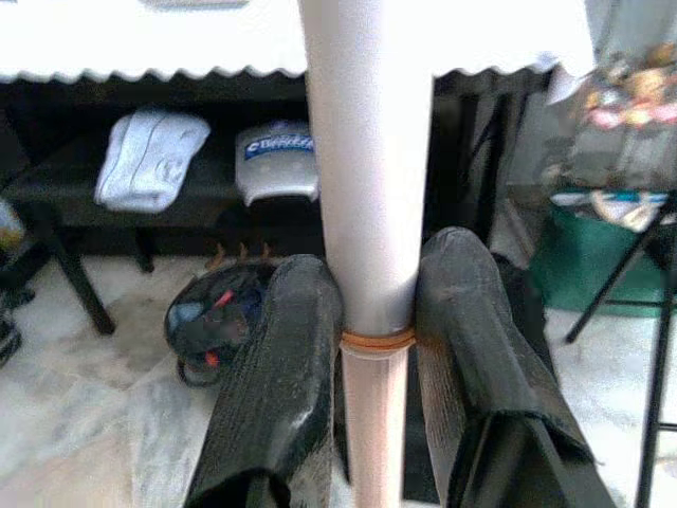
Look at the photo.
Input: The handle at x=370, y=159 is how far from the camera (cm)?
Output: 7.7
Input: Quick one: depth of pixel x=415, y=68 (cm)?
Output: 7.0
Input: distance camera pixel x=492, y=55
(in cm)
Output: 69.3
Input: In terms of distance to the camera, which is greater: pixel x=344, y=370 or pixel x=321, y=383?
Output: pixel x=344, y=370
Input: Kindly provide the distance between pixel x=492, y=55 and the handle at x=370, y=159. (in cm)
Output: 72.8
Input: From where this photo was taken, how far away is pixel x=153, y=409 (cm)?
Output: 95.6
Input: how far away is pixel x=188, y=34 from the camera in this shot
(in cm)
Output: 71.2
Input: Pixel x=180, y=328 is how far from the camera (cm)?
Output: 79.5
